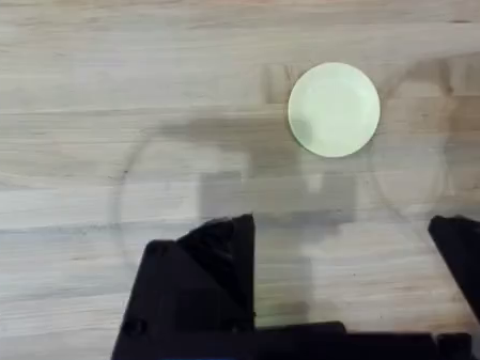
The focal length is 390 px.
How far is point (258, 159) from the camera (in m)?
0.49
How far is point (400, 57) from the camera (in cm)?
48.7
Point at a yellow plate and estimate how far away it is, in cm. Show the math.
Position in the image: (335, 105)
Edges: (334, 63), (334, 156)
Span in the image = 156 - 63 = 93 px
True span ~ 11.3 cm
Distance = focal length * true span / span in the image = 390 * 11.3 / 93 = 47.4 cm
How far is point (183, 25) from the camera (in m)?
0.47
